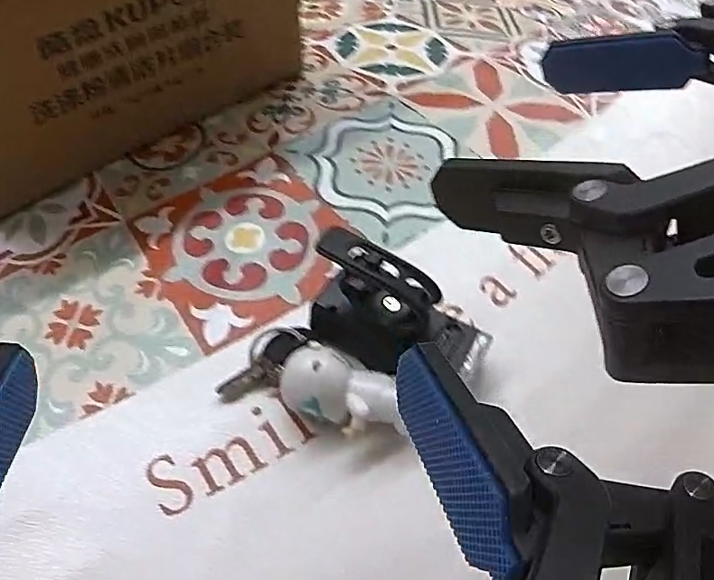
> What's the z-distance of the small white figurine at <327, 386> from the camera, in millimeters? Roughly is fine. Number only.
191
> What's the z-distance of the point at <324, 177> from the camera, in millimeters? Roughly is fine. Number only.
291
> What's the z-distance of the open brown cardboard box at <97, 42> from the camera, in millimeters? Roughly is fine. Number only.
238
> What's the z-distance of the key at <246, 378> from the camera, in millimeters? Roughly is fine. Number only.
215
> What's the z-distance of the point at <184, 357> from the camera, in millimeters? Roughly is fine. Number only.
223
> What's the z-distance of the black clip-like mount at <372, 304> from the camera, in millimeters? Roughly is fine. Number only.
206
